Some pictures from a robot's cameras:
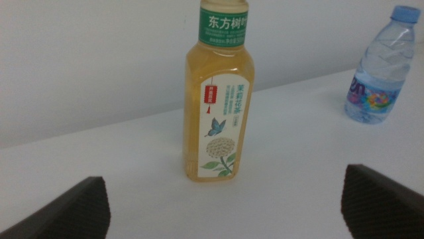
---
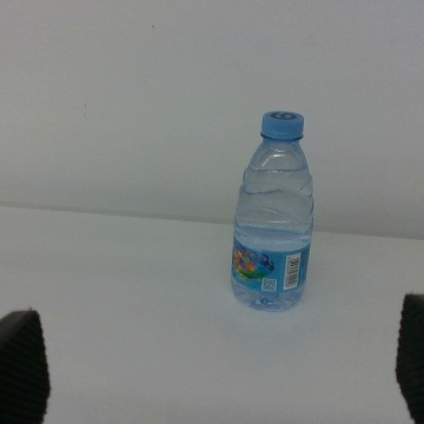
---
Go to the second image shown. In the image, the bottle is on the right.
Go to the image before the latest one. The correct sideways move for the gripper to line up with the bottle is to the right.
